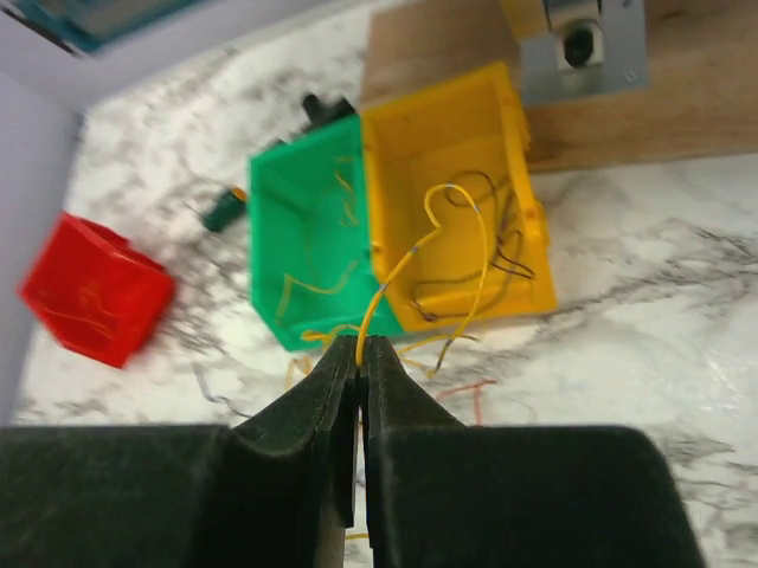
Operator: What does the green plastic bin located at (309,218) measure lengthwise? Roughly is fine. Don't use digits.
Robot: seventeen centimetres
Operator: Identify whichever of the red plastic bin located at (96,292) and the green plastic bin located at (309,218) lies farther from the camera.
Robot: the red plastic bin
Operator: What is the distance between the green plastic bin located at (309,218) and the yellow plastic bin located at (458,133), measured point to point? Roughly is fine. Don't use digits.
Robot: seventeen centimetres
